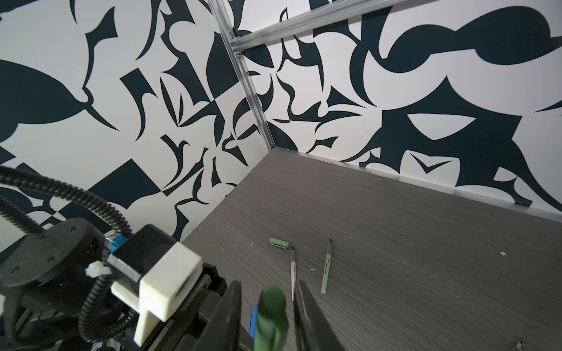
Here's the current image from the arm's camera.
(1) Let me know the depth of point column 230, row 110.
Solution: Along the camera's viewing axis, point column 230, row 110 is 77.3 centimeters out.
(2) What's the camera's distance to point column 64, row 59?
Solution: In camera coordinates, point column 64, row 59 has a depth of 45.3 centimeters.
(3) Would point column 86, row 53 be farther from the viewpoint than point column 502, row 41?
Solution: yes
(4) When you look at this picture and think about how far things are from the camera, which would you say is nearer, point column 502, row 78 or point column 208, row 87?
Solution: Between point column 208, row 87 and point column 502, row 78, the nearer to the camera turns out to be point column 502, row 78.
